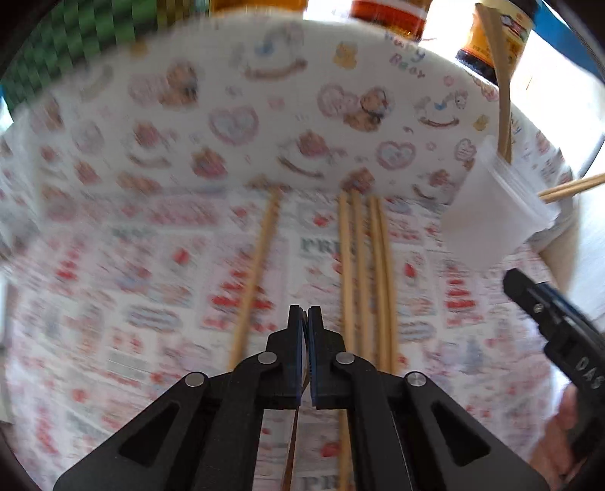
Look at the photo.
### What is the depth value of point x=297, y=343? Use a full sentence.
The range from the camera to point x=297, y=343 is 8.8 cm.

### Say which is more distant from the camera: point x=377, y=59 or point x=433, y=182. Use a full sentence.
Of the pair point x=377, y=59 and point x=433, y=182, the one farther out is point x=433, y=182.

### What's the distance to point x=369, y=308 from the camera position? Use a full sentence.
The estimated depth of point x=369, y=308 from the camera is 14.9 cm.

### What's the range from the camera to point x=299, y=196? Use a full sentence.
Point x=299, y=196 is at a depth of 19.7 cm.

